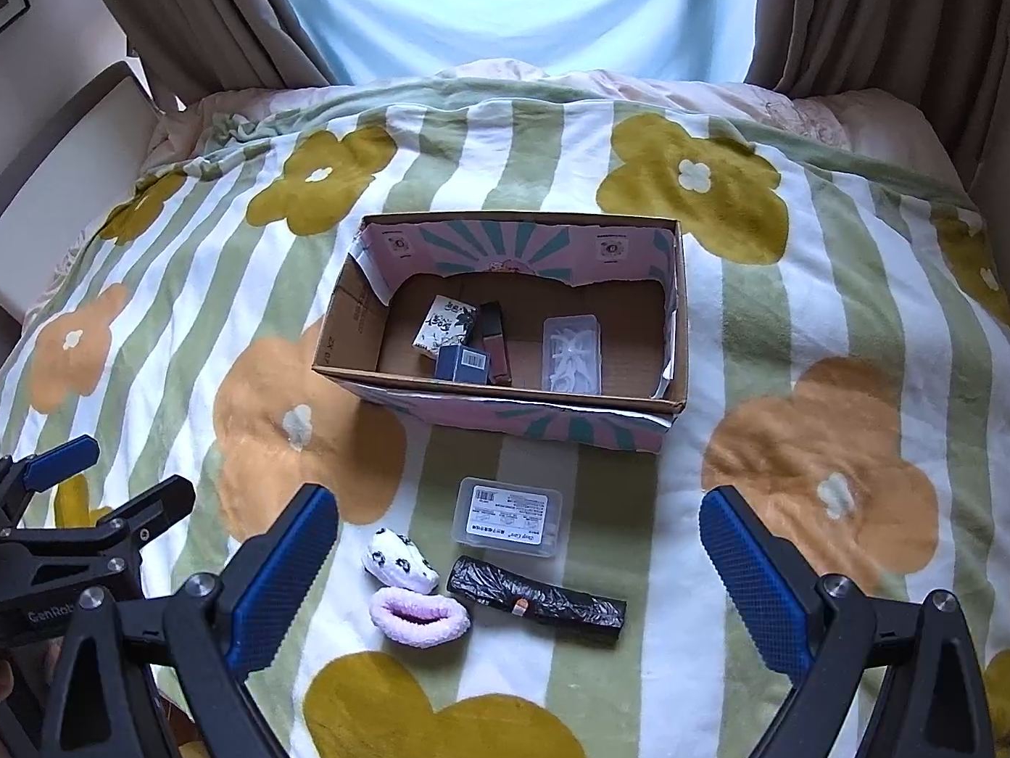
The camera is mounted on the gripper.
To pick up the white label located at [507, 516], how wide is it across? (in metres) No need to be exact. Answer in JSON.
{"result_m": 0.04}
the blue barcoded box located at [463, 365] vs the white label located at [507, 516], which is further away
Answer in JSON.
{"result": "blue barcoded box"}
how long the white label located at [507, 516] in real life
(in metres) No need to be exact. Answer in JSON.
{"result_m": 0.06}
